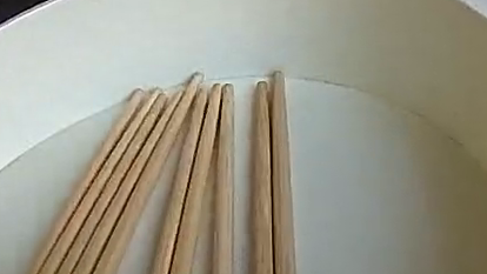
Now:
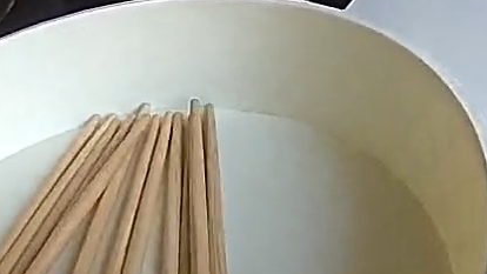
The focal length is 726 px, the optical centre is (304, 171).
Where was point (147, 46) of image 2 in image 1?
[186, 12]
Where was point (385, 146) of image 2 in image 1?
[466, 127]
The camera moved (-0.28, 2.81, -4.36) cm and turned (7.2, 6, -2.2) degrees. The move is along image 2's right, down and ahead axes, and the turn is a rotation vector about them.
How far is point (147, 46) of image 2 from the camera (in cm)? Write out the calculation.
In image 1: (186, 12)
Lens distortion: too large to triangulate
Depth by eye ≈ 33.8 cm
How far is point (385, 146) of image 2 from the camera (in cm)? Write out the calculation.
In image 1: (466, 127)
Lens distortion: small
Without the rotation = (466, 127) rotated by (-7.2, -6, 2.2) degrees = (388, 223)
Parallax in y = 223 − 146 = 77 px
Pixels from centre = 223 − 171 = 52 px
Depth = (focal length × move down − pixels from centre × move ahead) / parallax = (726 × 2.81 − 52 × (-4.36)) / 77 = (2040.06 − (-226.72)) / 77 = 2266.78 / 77 = 29.4 cm
